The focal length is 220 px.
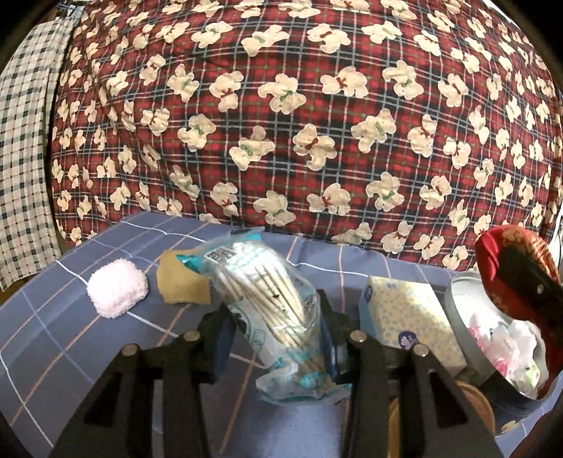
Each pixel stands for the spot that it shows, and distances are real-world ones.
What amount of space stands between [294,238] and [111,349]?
1.128 feet

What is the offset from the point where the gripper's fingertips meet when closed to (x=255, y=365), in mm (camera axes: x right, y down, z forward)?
(-18, 75, 38)

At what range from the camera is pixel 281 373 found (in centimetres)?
8.9

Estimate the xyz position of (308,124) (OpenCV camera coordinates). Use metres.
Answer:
(0.051, -0.184, 0.300)

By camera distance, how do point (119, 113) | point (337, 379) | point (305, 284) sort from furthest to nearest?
1. point (119, 113)
2. point (305, 284)
3. point (337, 379)

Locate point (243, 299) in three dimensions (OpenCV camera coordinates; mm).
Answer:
(-15, 28, 99)

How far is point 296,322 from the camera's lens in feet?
0.331

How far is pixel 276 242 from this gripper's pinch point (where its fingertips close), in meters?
0.253

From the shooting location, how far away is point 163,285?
0.204 meters

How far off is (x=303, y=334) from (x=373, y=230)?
33.5cm

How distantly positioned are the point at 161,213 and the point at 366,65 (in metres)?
0.512

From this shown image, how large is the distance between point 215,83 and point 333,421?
469mm

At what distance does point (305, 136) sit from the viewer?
312 millimetres

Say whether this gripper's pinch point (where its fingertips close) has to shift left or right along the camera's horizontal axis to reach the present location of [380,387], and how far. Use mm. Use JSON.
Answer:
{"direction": "right", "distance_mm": 32}

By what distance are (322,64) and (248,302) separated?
353 millimetres

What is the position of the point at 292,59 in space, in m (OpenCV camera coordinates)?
(0.027, -0.290, 0.251)

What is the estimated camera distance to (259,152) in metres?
0.339

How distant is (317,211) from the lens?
14.75 inches

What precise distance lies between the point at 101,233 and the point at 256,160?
1.111ft

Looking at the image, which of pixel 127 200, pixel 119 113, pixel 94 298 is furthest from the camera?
pixel 127 200

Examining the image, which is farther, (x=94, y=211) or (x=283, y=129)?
(x=94, y=211)

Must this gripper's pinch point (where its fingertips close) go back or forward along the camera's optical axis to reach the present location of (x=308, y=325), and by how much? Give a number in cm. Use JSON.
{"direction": "back", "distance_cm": 2.8}

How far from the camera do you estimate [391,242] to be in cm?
38.5

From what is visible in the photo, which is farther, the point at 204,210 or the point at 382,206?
the point at 204,210

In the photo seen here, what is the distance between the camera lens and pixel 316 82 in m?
0.266

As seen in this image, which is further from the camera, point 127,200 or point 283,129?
point 127,200

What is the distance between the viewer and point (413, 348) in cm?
6.5
